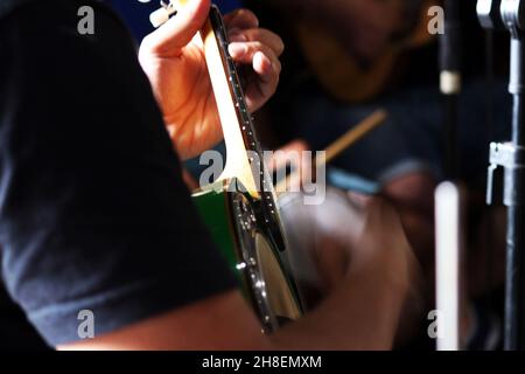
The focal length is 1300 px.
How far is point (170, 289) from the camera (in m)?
1.22
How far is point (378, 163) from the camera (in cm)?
319.3
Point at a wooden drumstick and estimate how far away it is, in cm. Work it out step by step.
Position in the image: (338, 146)
Opposite edges: (275, 191), (385, 112)
Span in pixels = √((385 − 275)² + (191 − 112)²) = 135 px
True span ≈ 30.0 cm
Depth = focal length × true span / span in pixels = 1300 × 30.0 / 135 = 288.9 cm
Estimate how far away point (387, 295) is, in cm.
136.2
